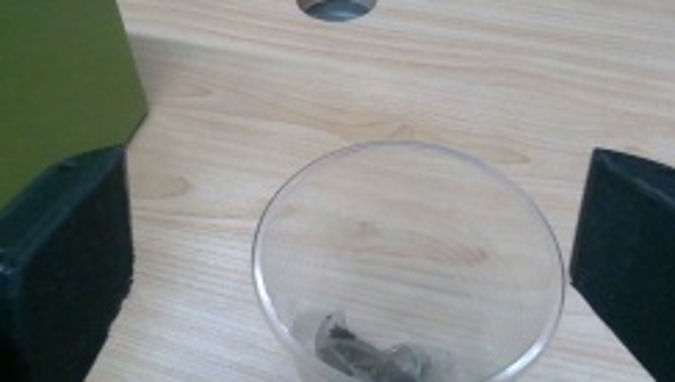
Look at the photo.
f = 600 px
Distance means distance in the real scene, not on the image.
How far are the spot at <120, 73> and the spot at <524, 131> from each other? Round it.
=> My estimate is 19 cm.
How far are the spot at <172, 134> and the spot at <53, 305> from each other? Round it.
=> My estimate is 24 cm.
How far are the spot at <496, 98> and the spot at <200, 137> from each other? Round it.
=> My estimate is 15 cm.
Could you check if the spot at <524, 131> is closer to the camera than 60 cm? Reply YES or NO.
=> YES
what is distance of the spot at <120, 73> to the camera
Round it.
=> That's 27 cm.
